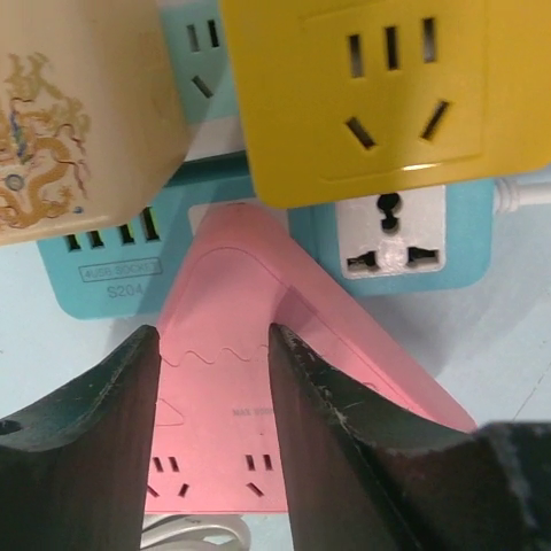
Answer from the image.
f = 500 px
If the pink triangular power strip is towed to the right on screen, is it being pulled toward the plug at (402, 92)?
yes
If a reach ended at the pink triangular power strip instead of the plug, which way must the arm go to fix it, left or right?
right
If the gripper traveled in a straight line from the camera to each object, which trip would be shorter, the pink triangular power strip or the plug?
the plug
